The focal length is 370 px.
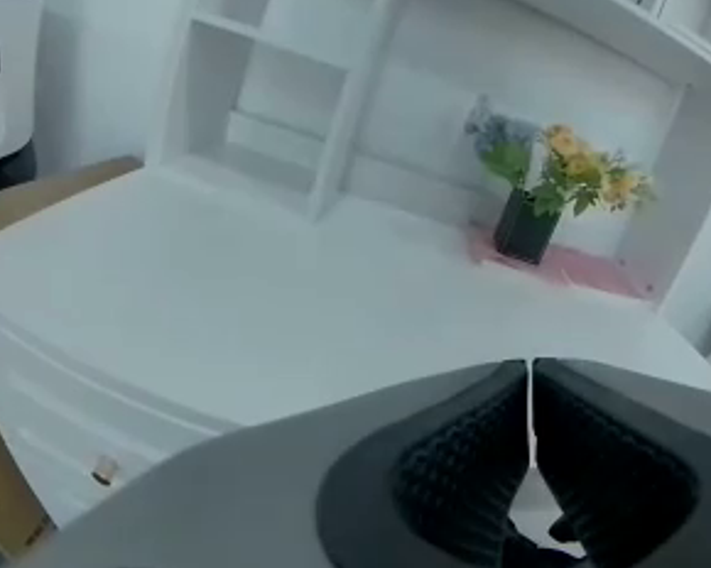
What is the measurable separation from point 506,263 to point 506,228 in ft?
0.226

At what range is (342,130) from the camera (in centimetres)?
54.2

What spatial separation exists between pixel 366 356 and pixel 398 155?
1.607 feet

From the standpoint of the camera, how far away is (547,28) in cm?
55.5

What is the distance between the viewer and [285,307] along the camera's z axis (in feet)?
1.409

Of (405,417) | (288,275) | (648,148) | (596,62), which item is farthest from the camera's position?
(648,148)

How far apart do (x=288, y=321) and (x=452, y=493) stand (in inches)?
13.42

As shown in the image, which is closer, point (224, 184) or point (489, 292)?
point (489, 292)

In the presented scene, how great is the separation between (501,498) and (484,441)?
0.080ft

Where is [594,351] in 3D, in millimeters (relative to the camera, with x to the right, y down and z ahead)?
(332, 117, 472)

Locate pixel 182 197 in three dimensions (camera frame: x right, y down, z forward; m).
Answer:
(-0.258, -0.114, 0.565)

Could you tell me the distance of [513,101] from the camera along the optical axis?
0.646 metres

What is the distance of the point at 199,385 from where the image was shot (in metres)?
0.319

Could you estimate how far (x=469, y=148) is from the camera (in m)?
0.711

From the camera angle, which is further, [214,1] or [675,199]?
[675,199]

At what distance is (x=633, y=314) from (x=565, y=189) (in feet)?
1.034

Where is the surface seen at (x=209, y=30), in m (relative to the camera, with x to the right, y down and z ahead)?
(-0.266, -0.376, 0.538)

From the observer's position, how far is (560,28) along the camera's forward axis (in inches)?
21.59

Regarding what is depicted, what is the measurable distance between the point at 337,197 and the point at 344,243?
0.612 ft

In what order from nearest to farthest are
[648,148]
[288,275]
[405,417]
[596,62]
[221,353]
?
1. [405,417]
2. [221,353]
3. [288,275]
4. [596,62]
5. [648,148]

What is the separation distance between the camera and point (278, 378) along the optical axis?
346 mm

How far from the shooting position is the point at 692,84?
47.9 centimetres
